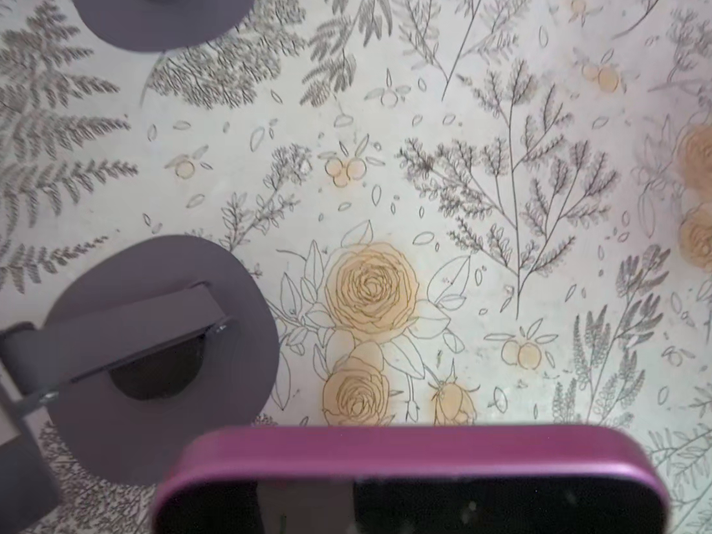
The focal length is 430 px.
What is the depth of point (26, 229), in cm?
17.2
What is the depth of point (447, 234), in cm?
19.4
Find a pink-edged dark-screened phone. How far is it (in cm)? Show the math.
Position in the image: (260, 500)
Endpoints: (152, 523), (665, 523)
Apparent span = 665 - 152 = 513 px
Physical span ~ 7.3 cm
Distance = focal length * physical span / apparent span = 430 * 7.3 / 513 = 6.1 cm
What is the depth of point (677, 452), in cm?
18.5
